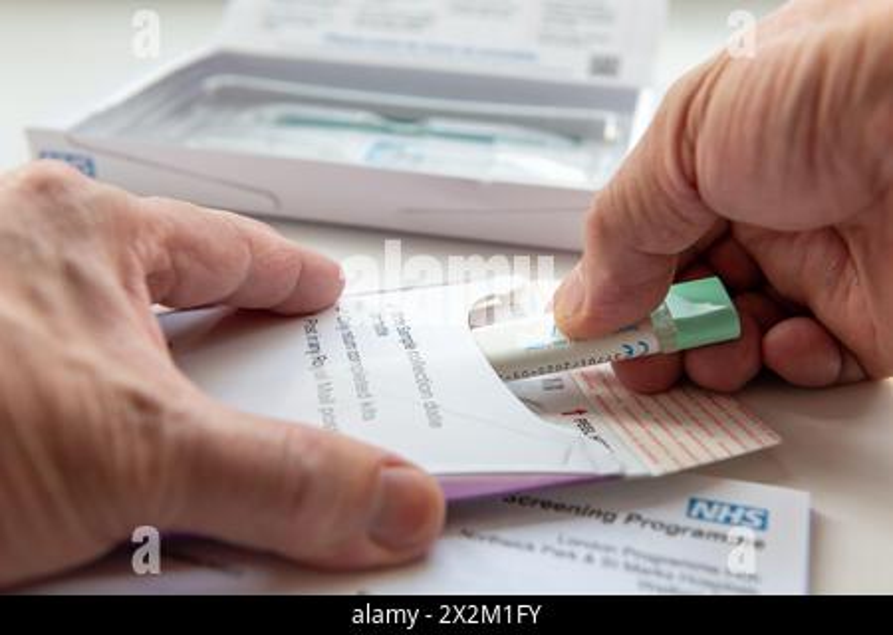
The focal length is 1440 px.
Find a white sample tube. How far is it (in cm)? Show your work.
Pixel: (639, 340)
Endpoints: (487, 358), (737, 312)
Size in the image = √((737 − 487)² + (358 − 312)²) = 254 px
True size ≈ 6.0 cm
Depth = focal length × true size / size in the image = 1440 × 6.0 / 254 = 34.0 cm
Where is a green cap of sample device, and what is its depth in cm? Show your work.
Pixel: (701, 314)
Endpoints: (669, 290), (737, 338)
Size in the image = √((737 − 669)² + (338 − 290)²) = 83 px
True size ≈ 2.0 cm
Depth = focal length × true size / size in the image = 1440 × 2.0 / 83 = 34.7 cm
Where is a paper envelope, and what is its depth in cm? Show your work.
Pixel: (449, 393)
Endpoints: (169, 334), (776, 441)
Size in the image = √((776 − 169)² + (441 − 334)²) = 616 px
True size ≈ 13.9 cm
Depth = focal length × true size / size in the image = 1440 × 13.9 / 616 = 32.5 cm
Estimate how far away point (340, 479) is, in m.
0.279
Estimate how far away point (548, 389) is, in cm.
34.4
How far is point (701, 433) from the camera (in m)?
0.325
